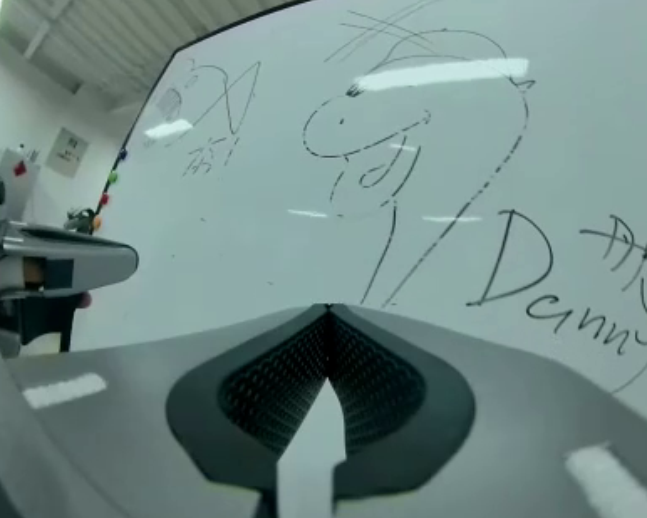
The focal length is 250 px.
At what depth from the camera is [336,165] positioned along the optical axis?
0.843 ft

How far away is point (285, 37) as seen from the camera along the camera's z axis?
0.329m

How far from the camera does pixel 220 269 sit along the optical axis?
301 mm

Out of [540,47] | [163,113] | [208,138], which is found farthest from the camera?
[163,113]

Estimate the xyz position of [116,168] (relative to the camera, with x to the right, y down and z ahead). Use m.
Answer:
(-0.502, -0.184, 0.490)

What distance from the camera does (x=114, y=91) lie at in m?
2.452

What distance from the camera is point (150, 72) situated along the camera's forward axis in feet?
6.755

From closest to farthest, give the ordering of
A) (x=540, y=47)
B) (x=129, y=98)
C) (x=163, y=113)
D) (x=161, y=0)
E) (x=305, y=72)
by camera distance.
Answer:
(x=540, y=47)
(x=305, y=72)
(x=163, y=113)
(x=161, y=0)
(x=129, y=98)

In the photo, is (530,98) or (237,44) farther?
(237,44)

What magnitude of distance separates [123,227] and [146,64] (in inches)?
115.33

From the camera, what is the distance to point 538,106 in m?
0.173

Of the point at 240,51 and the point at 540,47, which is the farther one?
the point at 240,51

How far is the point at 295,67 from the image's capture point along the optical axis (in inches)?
12.04

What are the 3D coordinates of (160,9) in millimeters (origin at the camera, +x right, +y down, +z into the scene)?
(-1412, -1898, 1208)

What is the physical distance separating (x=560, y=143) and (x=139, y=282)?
1.869ft

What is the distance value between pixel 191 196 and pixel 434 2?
47.0 cm

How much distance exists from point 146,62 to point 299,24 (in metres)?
2.939

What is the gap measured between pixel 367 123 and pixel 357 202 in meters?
0.094

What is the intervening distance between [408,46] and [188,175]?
14.75 inches

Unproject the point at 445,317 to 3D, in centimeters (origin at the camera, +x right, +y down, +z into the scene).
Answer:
(9.8, 5.2, 20.1)

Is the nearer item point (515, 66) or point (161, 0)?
point (515, 66)

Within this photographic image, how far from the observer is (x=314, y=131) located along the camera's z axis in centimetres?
27.5

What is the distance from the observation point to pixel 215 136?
348 mm
